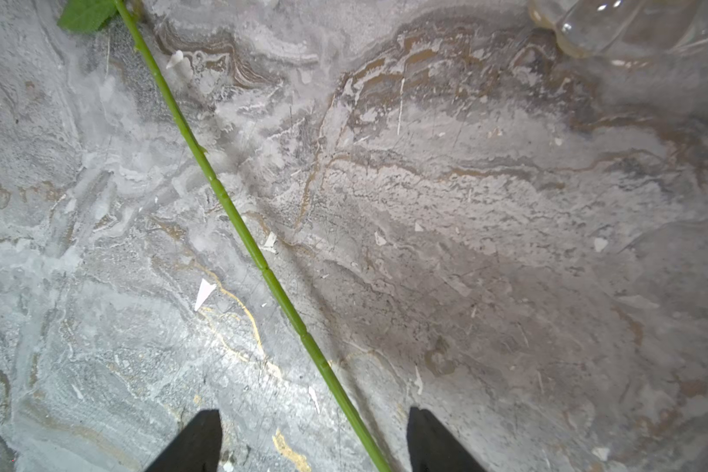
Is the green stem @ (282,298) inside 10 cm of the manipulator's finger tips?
Yep.
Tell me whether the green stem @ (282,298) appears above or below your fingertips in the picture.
Above.
